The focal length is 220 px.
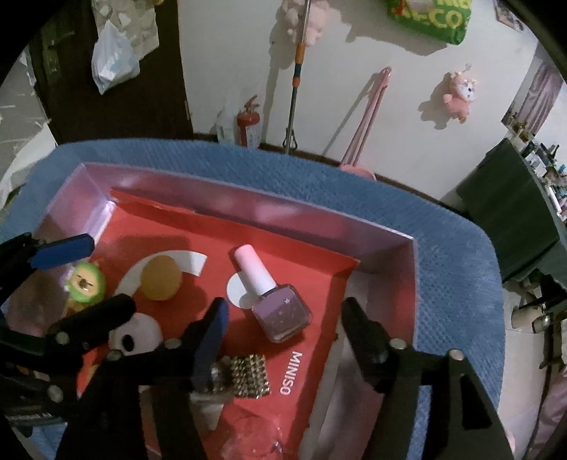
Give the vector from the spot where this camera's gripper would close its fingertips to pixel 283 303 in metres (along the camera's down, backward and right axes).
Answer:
(0.003, -0.016, -0.002)

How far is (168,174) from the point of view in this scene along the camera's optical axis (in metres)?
0.137

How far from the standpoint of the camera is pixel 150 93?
2.401ft

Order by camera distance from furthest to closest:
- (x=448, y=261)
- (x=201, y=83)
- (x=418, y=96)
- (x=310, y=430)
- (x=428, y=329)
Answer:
(x=201, y=83), (x=418, y=96), (x=448, y=261), (x=428, y=329), (x=310, y=430)

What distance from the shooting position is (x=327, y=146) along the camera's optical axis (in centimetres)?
114.9

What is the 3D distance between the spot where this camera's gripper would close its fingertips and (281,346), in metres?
0.045

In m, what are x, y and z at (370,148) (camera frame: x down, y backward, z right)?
(-0.549, -1.064, 0.487)

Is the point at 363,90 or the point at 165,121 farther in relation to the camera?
the point at 165,121

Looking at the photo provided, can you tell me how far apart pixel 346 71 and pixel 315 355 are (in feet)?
3.570

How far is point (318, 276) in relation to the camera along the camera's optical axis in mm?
174

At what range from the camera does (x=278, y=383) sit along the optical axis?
5.41 inches

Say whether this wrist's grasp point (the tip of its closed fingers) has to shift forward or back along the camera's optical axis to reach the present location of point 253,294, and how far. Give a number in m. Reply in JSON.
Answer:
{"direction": "forward", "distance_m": 0.038}

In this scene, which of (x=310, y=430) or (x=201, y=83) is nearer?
(x=310, y=430)

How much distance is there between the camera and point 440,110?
0.703 m

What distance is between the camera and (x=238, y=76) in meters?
0.870

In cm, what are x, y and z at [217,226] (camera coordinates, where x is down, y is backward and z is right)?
(-1.5, -17.0, -5.4)

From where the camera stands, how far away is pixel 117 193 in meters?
0.171

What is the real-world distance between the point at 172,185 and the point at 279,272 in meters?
0.110

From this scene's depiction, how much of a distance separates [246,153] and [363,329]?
238 mm

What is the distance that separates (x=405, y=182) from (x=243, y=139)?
3.350 feet

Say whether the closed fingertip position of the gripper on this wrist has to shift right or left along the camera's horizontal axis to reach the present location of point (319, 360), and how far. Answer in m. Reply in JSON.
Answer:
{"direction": "right", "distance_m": 0.026}

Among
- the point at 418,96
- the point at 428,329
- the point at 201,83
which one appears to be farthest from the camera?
the point at 201,83

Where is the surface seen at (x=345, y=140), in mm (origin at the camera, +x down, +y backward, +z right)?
(-588, -1080, 342)

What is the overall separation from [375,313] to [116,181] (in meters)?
0.258

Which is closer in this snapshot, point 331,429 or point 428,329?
point 331,429

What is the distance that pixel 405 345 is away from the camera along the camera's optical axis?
2.81 inches

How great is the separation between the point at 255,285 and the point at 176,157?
0.674ft
